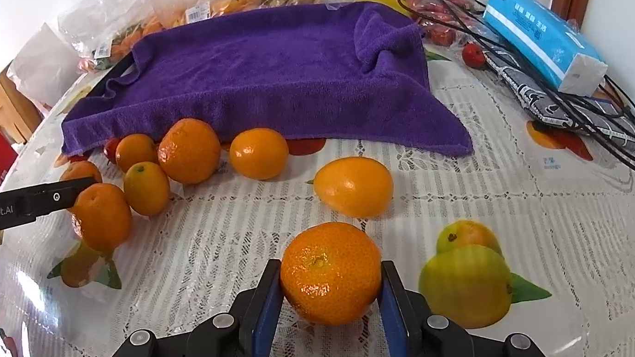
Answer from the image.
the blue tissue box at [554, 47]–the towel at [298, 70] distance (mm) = 265
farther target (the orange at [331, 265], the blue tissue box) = blue tissue box
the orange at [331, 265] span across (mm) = 36
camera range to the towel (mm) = 245
